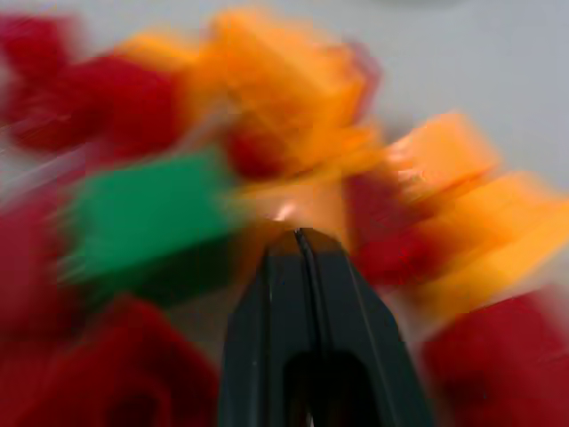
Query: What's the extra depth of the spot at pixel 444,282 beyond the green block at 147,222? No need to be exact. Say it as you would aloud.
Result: Three centimetres
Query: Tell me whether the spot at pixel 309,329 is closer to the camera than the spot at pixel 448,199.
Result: Yes
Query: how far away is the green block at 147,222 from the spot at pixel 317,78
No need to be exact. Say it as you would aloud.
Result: Seven centimetres
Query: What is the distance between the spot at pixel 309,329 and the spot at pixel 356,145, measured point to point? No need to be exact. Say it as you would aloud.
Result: Nine centimetres
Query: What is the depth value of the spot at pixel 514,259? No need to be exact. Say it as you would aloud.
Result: Eleven centimetres
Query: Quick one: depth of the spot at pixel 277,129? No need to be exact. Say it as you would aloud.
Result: Twelve centimetres
